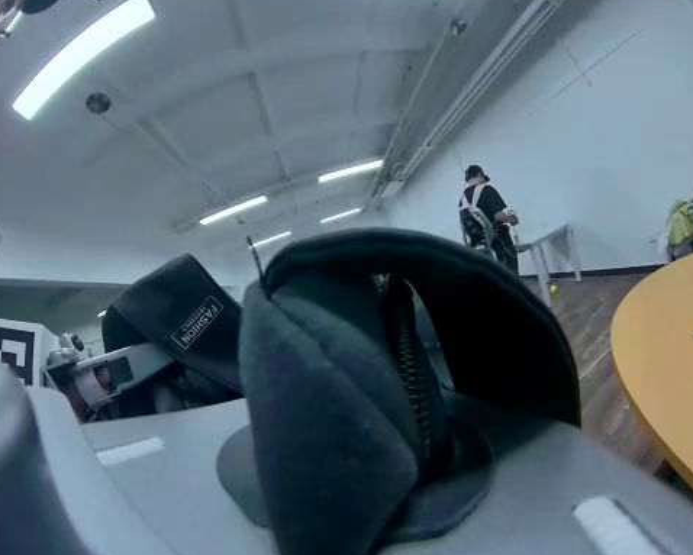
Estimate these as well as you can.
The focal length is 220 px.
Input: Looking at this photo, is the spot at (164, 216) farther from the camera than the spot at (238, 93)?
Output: yes
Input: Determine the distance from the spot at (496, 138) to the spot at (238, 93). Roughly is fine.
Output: 12 ft
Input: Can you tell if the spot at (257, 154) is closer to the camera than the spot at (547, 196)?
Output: no
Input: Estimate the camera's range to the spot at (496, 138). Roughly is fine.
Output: 8 ft
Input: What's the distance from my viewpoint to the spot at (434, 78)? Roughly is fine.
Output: 8 ft
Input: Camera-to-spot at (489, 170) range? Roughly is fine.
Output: 9 ft
